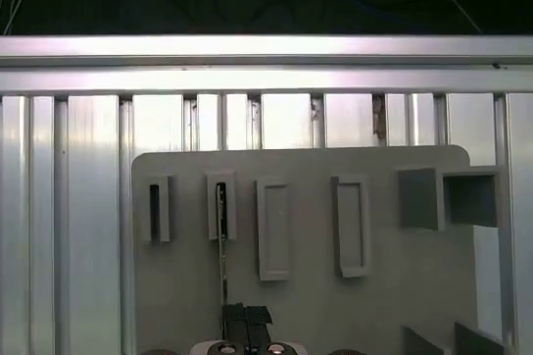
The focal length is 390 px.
Let me know the depth of the small grey slot block located at (351,194). Reply in plain English.
About 22.6cm from the camera.
The small grey slot block located at (351,194) — how wide is it in reality? Reply in plain English.
Somewhere near 2.0cm.
How much length does the small grey slot block located at (351,194) have? Reply in plain English.
5.8cm, roughly.
